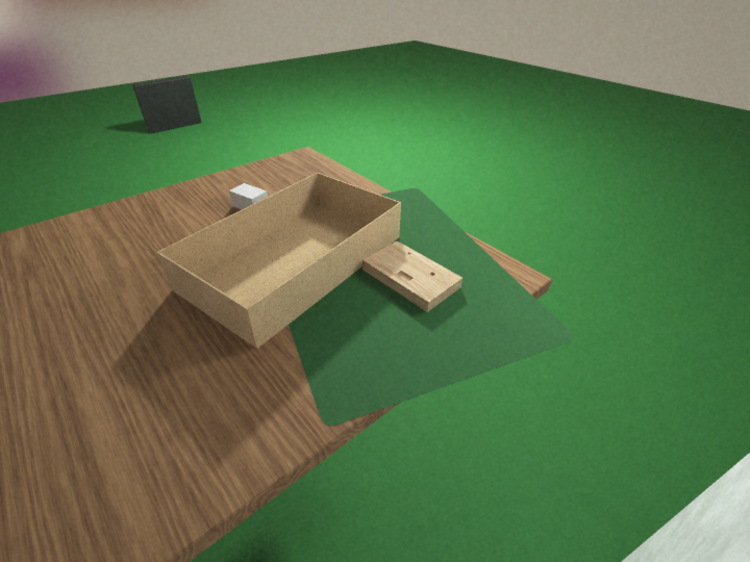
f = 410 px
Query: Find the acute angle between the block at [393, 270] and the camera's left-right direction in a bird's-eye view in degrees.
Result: 46 degrees
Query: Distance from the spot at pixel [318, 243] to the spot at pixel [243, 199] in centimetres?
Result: 21 cm
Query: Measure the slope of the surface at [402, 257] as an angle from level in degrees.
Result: 0 degrees
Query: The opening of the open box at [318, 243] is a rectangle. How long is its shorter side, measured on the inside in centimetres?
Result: 21 cm
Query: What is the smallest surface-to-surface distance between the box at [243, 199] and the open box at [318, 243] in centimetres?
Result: 8 cm
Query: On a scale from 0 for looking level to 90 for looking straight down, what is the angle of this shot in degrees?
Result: 39 degrees
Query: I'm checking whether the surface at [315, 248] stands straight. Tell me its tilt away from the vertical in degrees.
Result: 90 degrees
